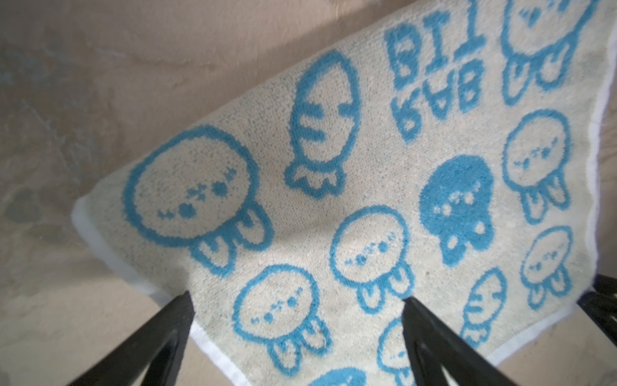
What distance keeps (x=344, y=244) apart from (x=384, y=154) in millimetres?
50

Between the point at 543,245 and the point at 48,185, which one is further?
the point at 543,245

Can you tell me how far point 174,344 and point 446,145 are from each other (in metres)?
0.152

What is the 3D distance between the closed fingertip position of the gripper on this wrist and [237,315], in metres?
0.045

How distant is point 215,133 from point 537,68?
0.567ft

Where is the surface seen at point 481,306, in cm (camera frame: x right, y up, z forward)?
(13.4, -8.1, 15.7)

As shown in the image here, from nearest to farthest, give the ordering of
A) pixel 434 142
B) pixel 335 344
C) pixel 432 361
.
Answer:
pixel 432 361, pixel 434 142, pixel 335 344

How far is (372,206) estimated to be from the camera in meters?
0.118

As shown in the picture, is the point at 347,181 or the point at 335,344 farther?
the point at 335,344

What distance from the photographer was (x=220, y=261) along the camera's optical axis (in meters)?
0.109

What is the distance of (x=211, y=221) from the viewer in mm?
103

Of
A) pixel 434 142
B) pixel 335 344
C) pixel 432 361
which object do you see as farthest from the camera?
pixel 335 344

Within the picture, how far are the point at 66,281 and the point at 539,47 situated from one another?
0.263m

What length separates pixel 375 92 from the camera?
101 mm

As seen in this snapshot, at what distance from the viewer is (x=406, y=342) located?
3.74 inches

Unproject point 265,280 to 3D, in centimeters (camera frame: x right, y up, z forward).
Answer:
(-1.8, -4.8, 11.8)

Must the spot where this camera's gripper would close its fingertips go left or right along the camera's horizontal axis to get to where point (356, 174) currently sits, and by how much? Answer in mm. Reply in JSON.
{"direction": "right", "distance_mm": 31}

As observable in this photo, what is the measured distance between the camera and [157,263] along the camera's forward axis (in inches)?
4.04

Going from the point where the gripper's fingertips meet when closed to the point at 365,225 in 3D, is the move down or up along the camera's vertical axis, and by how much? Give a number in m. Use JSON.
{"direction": "up", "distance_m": 0.030}

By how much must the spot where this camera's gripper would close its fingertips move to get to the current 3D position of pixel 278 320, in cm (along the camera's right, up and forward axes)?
(-1.0, -2.3, 3.3)

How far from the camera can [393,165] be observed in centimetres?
11.4

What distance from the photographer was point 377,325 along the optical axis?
0.143 meters

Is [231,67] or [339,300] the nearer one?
[231,67]

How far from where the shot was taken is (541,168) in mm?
136

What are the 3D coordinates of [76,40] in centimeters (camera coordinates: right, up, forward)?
(-8.5, 5.3, 8.3)

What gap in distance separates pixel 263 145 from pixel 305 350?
12.2 cm

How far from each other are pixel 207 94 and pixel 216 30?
0.96 inches
